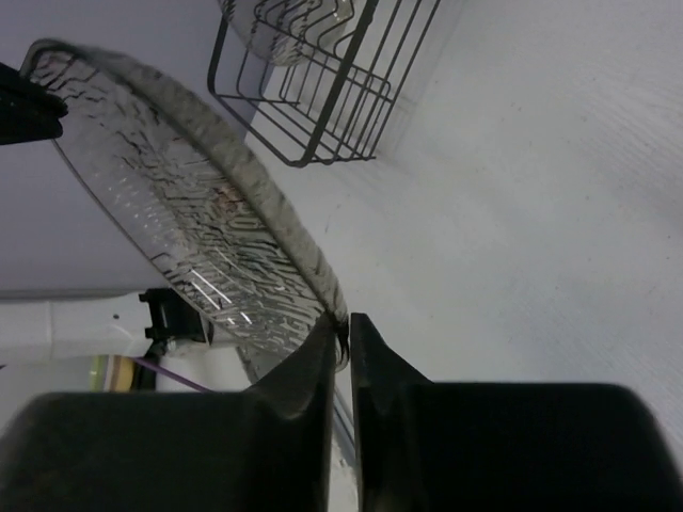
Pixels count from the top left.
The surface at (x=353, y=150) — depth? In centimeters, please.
Somewhere near 45.0 cm.
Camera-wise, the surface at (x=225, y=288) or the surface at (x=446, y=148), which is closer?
Looks like the surface at (x=225, y=288).
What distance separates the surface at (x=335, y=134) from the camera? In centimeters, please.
Depth: 50.2 cm.
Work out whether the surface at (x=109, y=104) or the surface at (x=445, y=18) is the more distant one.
The surface at (x=445, y=18) is farther.
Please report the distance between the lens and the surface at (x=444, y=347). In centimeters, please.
I'd say 38.2 cm.
